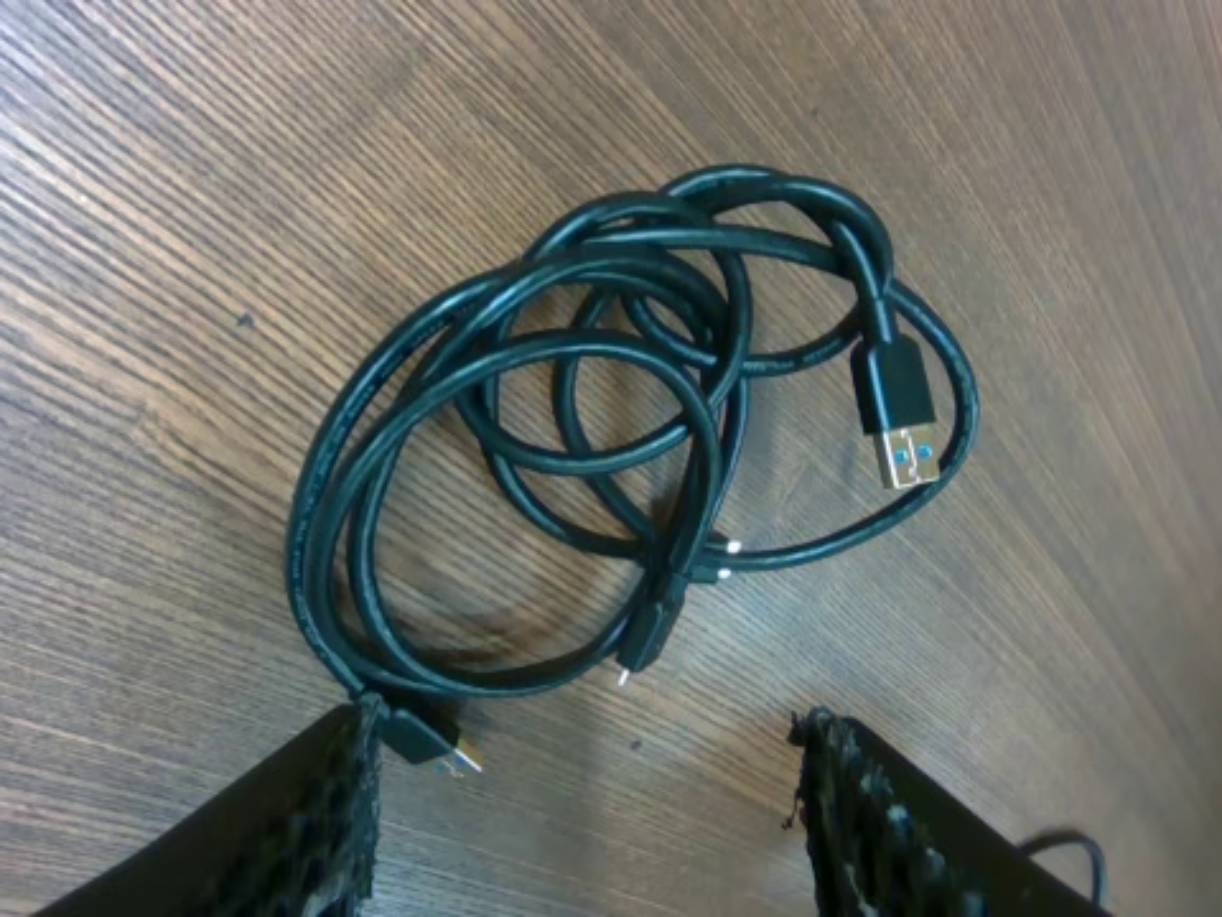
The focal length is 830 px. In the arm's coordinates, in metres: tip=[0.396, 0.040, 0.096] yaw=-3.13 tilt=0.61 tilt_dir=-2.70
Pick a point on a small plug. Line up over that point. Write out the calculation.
Small plug: at (887, 365)
Spot straight below the gripper: (376, 552)
Gap right in the picture ≈ 0.097 m
Gap up in the picture ≈ 0.036 m
Picture right, in the arm's axes = (cos(yaw), sin(yaw)) = (cos(-3.13), sin(-3.13)) = (-1.000, -0.012)
Picture up, in the arm's axes = (-sin(yaw), cos(yaw)) = (0.012, -1.000)
Move = gap right * picture right + gap up * picture up = 0.097 * (-1.000, -0.012) + 0.036 * (0.012, -1.000) = (-0.097, -0.037) m
New position = tip + move = (0.396, 0.040) + (-0.097, -0.037) = (0.299, 0.003) m
Distance to move = sqrt((-0.097)^2 + (-0.037)^2) = 0.104 m
Lined up before moving (within 0.02 m)? 0.104 >= 0.02, so no
